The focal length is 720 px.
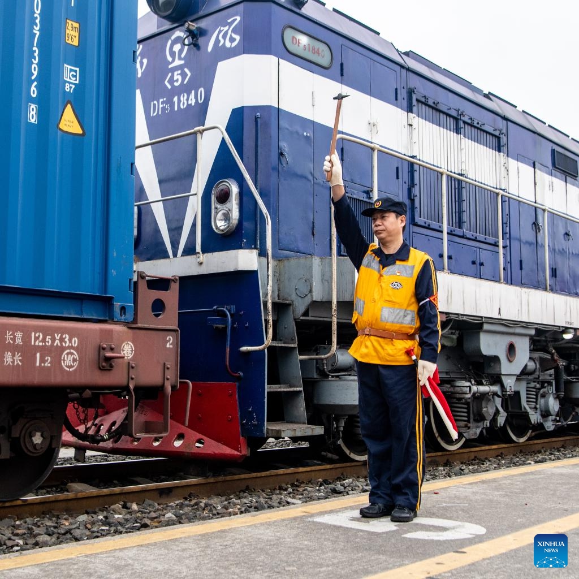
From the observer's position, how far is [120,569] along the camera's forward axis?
259cm

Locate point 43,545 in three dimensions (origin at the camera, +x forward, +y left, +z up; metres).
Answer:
(3.35, 1.14, -1.19)

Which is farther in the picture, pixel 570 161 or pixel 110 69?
pixel 570 161

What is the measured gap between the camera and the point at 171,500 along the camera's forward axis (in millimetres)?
4527

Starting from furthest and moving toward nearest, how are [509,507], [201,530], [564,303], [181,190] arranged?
1. [564,303]
2. [181,190]
3. [509,507]
4. [201,530]

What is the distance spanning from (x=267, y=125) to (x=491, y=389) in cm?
311

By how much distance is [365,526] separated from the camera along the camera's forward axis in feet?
11.0

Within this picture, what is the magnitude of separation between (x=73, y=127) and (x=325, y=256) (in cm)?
239

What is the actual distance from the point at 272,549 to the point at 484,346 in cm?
408

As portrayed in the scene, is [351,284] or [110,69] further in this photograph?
[351,284]

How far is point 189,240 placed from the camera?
5758mm

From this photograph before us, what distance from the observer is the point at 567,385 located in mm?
8273

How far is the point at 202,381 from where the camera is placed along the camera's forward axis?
5031 millimetres

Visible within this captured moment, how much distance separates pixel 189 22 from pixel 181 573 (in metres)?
4.56

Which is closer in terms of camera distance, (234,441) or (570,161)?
(234,441)

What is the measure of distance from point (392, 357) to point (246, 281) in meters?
1.51

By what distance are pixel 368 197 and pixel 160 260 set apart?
2035 millimetres

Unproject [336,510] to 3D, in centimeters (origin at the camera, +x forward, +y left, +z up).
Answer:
(370, -24, -113)

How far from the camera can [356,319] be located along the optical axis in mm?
3766

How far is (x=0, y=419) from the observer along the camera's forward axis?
363cm

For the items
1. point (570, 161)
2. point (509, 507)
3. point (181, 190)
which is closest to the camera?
point (509, 507)

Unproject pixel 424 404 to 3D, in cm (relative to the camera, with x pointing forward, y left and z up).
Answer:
(625, -117, -99)

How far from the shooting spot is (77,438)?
4258mm
